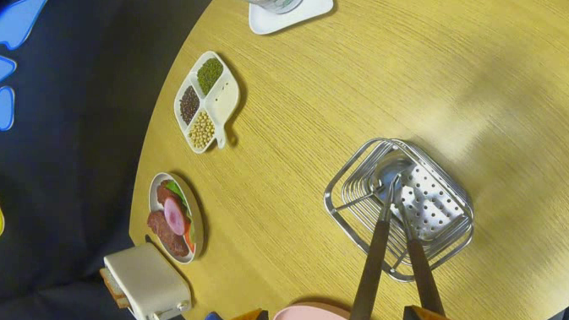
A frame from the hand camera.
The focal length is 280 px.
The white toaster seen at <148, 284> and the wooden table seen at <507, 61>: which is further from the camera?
The white toaster is further away.
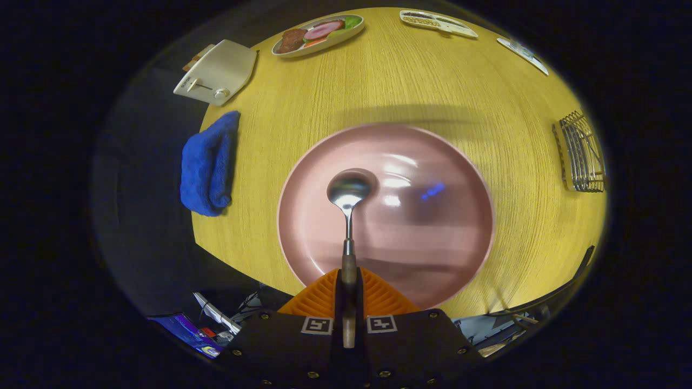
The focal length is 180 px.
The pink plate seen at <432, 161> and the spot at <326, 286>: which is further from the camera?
The pink plate seen at <432, 161> is further away.
